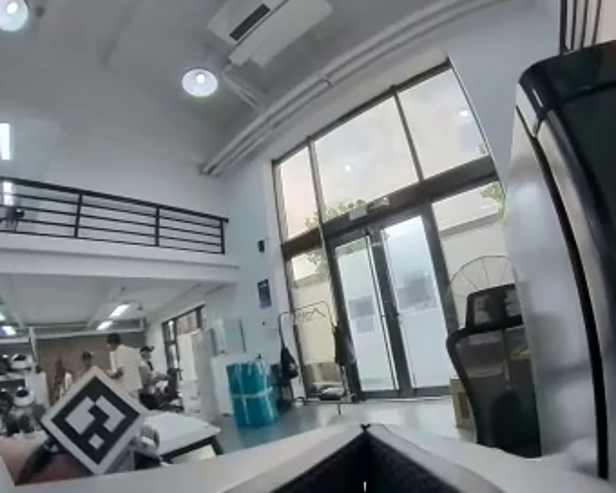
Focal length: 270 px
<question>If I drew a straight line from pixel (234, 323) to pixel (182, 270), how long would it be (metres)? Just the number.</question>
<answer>1.34</answer>
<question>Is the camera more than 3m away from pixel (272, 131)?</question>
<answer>yes</answer>
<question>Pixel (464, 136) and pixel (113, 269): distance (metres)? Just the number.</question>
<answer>5.33</answer>
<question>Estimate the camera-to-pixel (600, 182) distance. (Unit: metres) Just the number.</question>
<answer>0.08</answer>
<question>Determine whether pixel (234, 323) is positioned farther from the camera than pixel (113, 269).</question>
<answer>yes</answer>
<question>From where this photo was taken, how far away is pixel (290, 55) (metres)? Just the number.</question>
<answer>4.42</answer>
